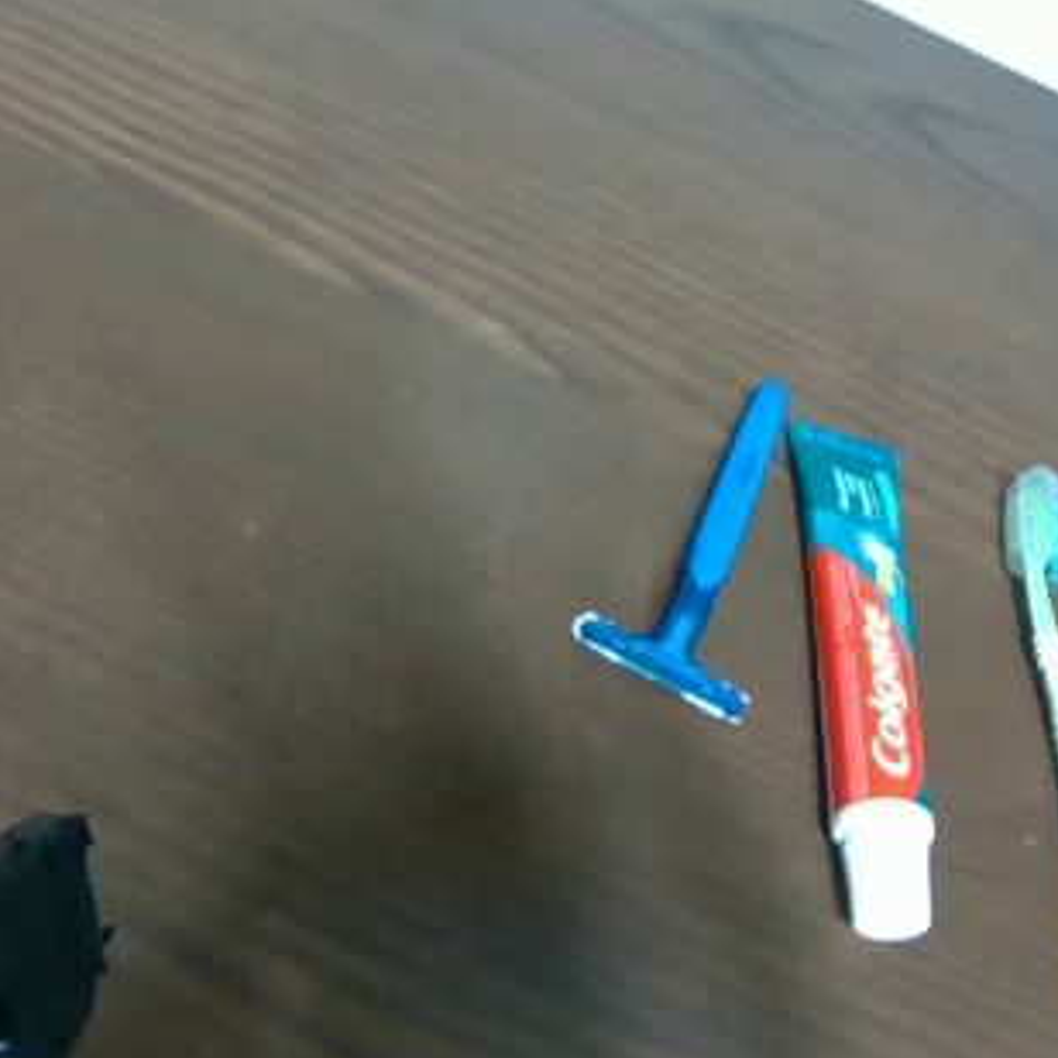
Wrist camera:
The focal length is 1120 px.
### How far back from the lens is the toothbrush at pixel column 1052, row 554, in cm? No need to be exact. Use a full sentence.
The toothbrush at pixel column 1052, row 554 lies at roughly 32 centimetres from the camera.

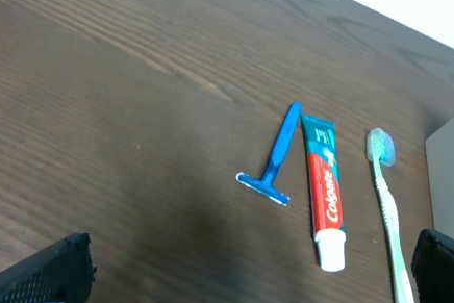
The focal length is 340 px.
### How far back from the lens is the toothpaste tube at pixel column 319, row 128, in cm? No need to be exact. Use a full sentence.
The toothpaste tube at pixel column 319, row 128 lies at roughly 32 centimetres from the camera.

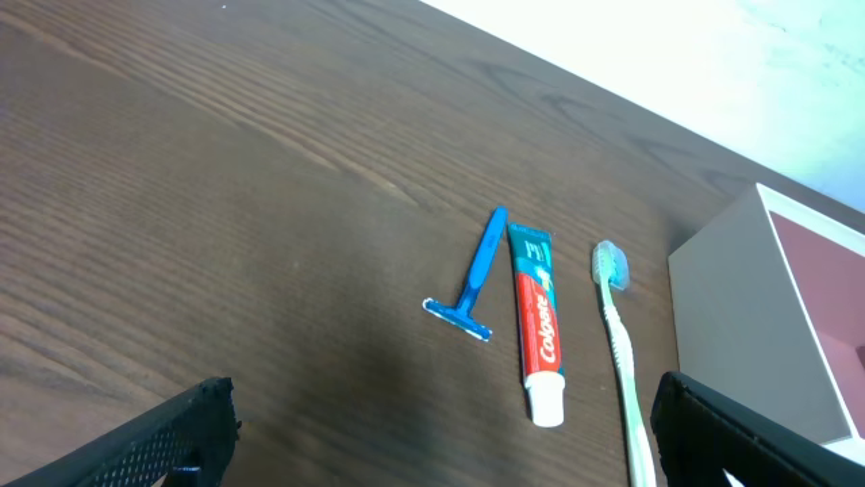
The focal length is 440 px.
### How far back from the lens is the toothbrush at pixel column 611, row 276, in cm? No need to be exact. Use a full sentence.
The toothbrush at pixel column 611, row 276 lies at roughly 32 centimetres from the camera.

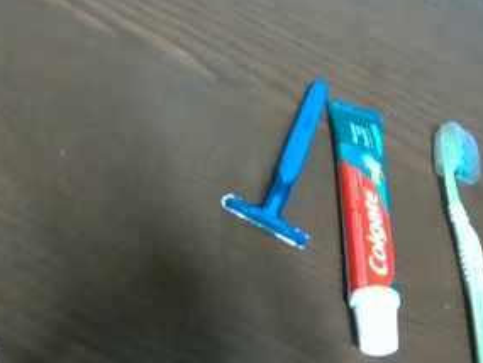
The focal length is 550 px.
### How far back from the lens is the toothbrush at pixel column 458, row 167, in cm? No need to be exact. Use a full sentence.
The toothbrush at pixel column 458, row 167 lies at roughly 32 centimetres from the camera.

